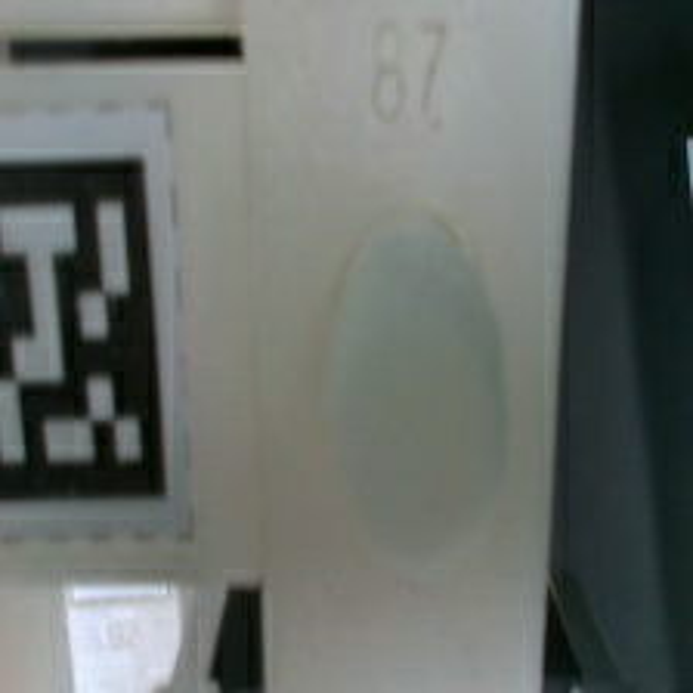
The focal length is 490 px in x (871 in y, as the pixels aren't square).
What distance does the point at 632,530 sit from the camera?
6.66 inches

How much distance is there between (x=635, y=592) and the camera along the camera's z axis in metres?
0.172

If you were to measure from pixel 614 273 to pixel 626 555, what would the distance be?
57 mm

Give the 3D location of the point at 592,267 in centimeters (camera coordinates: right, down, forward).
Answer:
(7.7, -1.3, 15.6)

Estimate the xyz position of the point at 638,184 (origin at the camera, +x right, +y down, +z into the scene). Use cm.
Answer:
(9.0, -2.8, 15.3)

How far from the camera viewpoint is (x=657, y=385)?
0.531 ft

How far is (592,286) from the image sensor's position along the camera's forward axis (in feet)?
0.516

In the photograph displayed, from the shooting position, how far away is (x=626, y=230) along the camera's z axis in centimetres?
15.5

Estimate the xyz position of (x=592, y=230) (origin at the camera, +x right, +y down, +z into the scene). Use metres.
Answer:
(0.076, -0.020, 0.155)

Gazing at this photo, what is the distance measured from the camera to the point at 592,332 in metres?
0.159

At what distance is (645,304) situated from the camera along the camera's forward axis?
158 mm

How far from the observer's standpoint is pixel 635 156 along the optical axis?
152mm

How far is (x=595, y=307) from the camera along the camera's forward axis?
0.158 m
